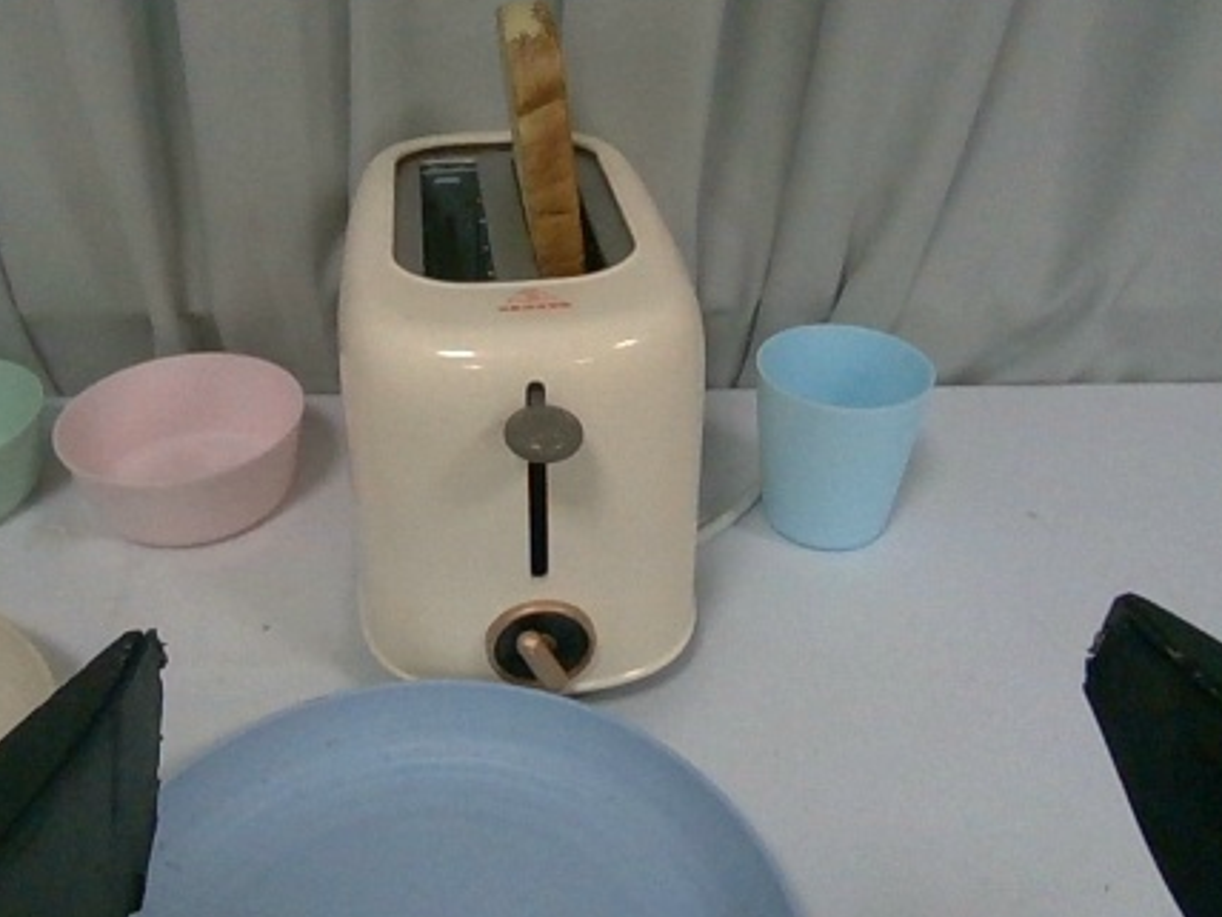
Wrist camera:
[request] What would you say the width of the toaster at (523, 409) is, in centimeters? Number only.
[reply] 12.1
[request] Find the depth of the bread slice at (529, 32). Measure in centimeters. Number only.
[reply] 40.6
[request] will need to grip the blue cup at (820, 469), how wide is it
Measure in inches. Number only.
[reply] 2.5
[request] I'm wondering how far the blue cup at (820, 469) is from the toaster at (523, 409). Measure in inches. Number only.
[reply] 7.5
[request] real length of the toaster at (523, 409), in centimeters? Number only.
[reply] 17.7
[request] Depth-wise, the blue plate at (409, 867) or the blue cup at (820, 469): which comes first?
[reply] blue plate
